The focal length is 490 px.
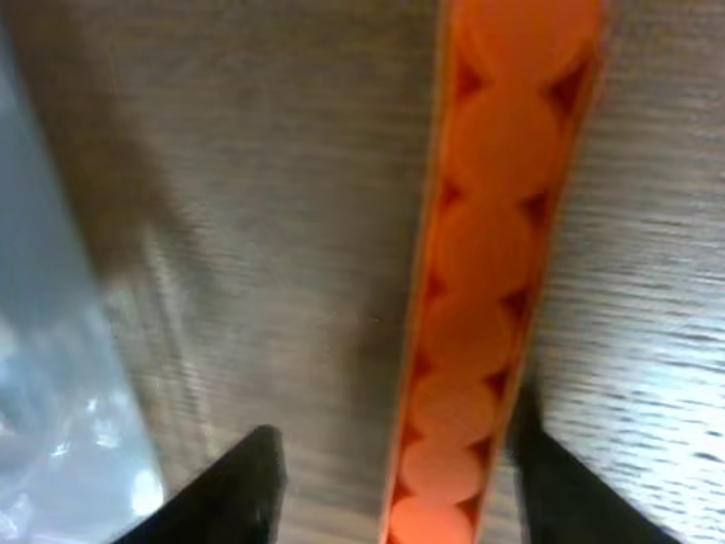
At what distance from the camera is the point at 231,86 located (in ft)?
0.27

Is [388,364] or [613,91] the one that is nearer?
[613,91]

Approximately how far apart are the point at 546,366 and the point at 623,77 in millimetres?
49

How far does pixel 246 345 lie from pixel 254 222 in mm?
28

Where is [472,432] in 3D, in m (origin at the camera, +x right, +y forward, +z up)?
(0.016, 0.070, -0.023)

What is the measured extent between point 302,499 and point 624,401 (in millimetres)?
78

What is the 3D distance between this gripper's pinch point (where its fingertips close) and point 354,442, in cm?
1.5

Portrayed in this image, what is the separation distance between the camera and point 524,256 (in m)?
0.06

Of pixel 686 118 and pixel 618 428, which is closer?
pixel 686 118

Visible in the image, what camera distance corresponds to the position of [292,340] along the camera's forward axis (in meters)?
0.10

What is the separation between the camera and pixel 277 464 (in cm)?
9.3

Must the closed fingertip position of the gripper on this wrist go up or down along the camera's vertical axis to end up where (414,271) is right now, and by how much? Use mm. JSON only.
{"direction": "up", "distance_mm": 35}

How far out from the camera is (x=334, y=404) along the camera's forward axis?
105mm

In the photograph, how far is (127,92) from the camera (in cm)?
8.8

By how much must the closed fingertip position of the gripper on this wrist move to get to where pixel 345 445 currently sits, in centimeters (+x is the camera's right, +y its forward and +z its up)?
(-1.0, 1.4, -0.4)

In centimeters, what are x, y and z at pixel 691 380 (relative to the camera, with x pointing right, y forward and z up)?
(5.6, 7.9, -1.8)

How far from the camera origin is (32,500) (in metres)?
0.15

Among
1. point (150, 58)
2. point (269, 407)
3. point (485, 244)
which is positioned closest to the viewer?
point (485, 244)

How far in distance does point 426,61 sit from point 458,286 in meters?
0.03

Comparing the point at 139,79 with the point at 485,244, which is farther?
the point at 139,79

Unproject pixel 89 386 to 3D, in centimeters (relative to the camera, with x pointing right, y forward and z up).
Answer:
(-6.7, 12.4, -2.8)

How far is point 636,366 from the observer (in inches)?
3.19

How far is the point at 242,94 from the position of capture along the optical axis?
0.08m

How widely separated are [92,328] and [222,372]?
0.104 feet

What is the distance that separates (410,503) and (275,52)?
0.07 meters

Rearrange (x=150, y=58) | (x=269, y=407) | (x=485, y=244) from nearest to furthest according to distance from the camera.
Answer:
(x=485, y=244)
(x=150, y=58)
(x=269, y=407)

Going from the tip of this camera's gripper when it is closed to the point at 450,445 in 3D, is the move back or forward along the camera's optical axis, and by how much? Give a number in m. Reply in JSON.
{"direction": "back", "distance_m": 0.023}
